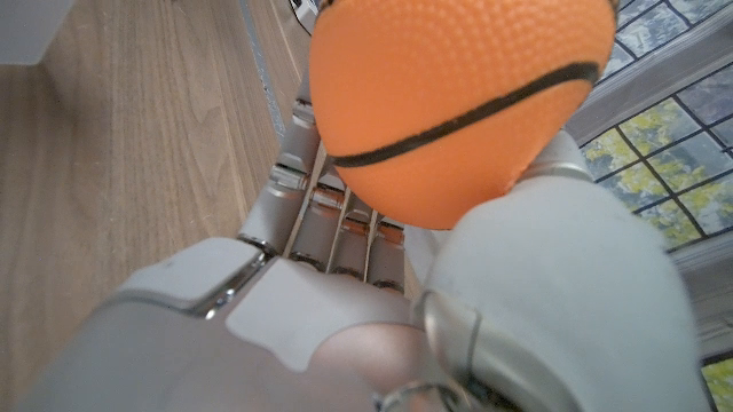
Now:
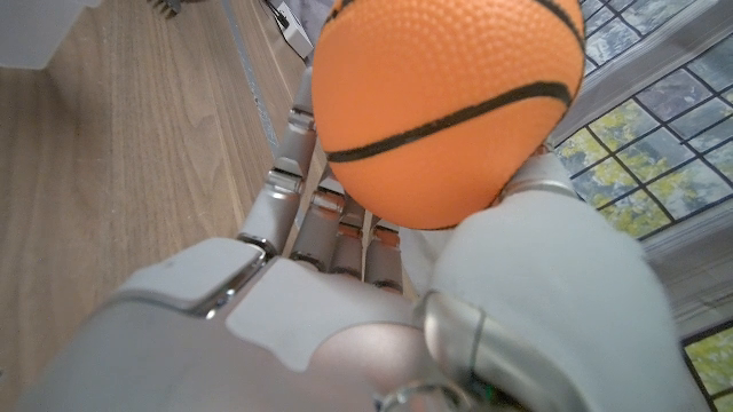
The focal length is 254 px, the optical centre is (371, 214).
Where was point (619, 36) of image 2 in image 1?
[663, 23]
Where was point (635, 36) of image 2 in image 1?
[682, 24]
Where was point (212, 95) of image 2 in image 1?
[219, 84]
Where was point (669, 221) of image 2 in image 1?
[699, 236]
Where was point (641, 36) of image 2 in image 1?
[690, 25]
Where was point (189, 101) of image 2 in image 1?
[194, 92]
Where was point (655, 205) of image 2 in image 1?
[686, 217]
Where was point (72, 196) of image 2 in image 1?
[68, 205]
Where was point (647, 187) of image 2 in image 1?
[679, 197]
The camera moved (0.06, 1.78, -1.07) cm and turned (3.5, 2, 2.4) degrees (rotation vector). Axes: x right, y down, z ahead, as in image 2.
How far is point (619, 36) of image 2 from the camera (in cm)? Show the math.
Same point in image 1: (663, 23)
Lens distortion: small, but non-square pixels can throw off triangulation
Depth by eye: about 39.4 cm
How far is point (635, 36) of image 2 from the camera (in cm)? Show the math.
Same point in image 1: (682, 24)
Lens distortion: small, but non-square pixels can throw off triangulation
Depth by eye: about 38.6 cm
